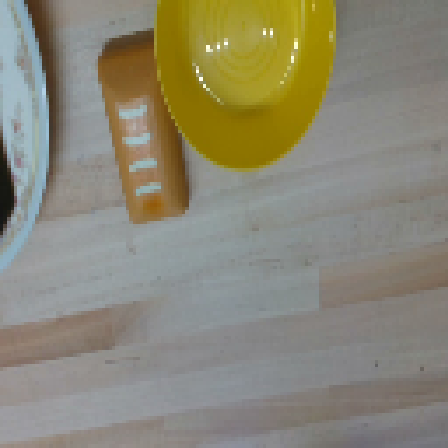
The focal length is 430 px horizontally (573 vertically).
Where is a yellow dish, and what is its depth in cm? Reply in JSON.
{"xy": [243, 82], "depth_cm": 33.2}
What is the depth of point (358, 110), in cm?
33.8
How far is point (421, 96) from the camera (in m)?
0.34
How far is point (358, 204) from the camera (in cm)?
36.4
